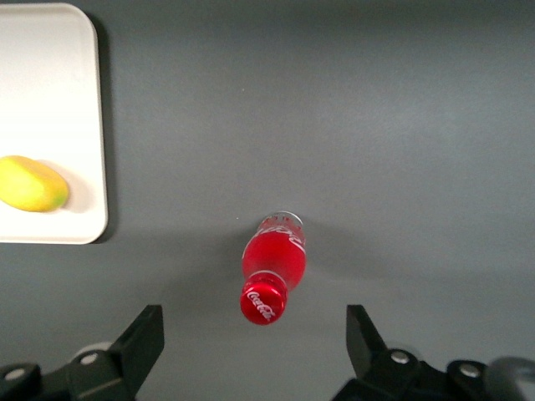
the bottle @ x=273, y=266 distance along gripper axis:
62 mm
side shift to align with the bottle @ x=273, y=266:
right 11 mm
